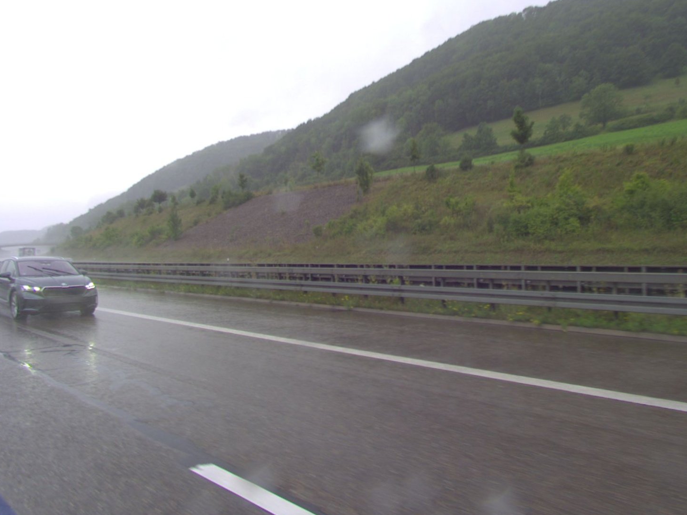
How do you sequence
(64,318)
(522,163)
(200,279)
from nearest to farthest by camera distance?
1. (64,318)
2. (200,279)
3. (522,163)

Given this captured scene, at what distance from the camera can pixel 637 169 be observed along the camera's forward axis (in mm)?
38536

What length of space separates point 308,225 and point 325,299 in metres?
47.6

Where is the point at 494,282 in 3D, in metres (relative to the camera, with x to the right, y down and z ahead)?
(4.09, 0.66, 12.80)

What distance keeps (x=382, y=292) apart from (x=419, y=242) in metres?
28.7

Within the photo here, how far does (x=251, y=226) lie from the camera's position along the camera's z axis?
73875 millimetres

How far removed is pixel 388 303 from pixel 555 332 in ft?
15.1

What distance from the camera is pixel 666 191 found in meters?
32.0

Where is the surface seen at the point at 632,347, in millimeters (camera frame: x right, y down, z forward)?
(5437, 1642, 8821)

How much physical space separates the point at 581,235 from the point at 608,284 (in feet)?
78.3

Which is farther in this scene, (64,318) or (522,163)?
(522,163)

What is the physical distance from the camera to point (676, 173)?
35.4 m

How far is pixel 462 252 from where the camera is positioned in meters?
36.5

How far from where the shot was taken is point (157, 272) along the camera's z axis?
2424 centimetres

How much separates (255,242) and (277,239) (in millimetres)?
4195

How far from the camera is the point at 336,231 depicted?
2017 inches

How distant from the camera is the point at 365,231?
156ft

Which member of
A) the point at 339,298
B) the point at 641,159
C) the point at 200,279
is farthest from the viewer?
the point at 641,159

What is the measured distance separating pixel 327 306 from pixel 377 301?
161cm

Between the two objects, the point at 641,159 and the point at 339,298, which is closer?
the point at 339,298

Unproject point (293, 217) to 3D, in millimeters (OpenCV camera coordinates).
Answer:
(-7243, -5620, 68707)

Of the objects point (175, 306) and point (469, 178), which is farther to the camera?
point (469, 178)

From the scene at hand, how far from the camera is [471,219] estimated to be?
3961 cm
